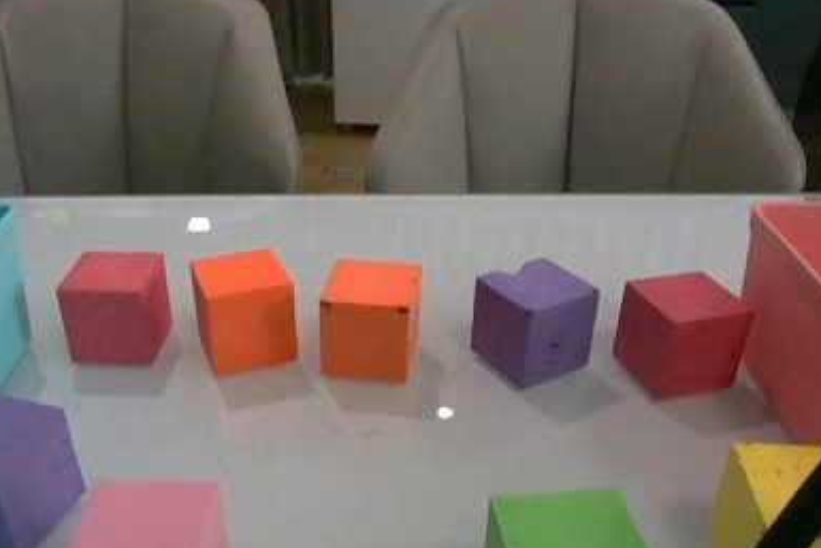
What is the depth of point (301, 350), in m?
0.593
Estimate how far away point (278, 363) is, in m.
0.599
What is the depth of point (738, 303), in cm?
55.9
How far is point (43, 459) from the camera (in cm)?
44.4
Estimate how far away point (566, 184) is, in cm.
103.5
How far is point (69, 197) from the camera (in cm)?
102.3
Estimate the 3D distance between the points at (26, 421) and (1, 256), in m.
0.159
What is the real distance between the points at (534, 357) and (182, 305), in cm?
25.9
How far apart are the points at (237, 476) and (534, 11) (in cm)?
79.8
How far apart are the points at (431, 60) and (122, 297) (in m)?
0.574
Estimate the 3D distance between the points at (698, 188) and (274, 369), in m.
0.599
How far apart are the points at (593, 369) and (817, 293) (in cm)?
14.9
